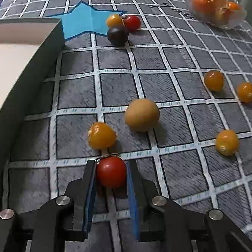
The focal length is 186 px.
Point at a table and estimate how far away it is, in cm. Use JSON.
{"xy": [170, 56], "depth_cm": 20.1}
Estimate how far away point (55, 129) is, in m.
0.144
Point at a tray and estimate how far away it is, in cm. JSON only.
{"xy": [29, 93], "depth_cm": 14.6}
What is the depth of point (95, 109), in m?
0.157
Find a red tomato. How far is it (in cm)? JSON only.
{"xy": [111, 172], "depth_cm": 11.3}
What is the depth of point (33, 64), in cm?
14.1
